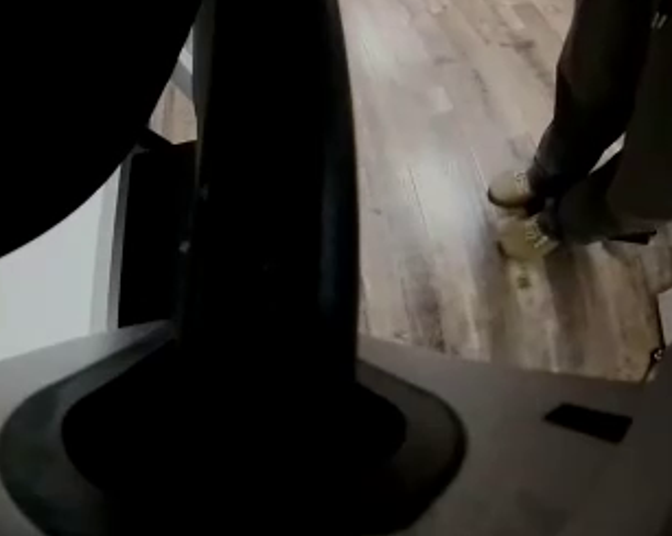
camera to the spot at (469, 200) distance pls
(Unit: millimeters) 1033 mm or so.
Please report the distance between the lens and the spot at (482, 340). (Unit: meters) The camera is 0.985 m from the spot at (482, 340).
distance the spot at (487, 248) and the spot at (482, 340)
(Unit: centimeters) Somewhere around 25.5 cm.
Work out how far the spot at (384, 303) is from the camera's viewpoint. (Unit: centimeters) The camera is 103.6 cm from the spot at (384, 303).
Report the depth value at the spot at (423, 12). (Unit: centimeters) I'd say 113.2 cm.
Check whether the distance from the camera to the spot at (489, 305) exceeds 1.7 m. Nope.
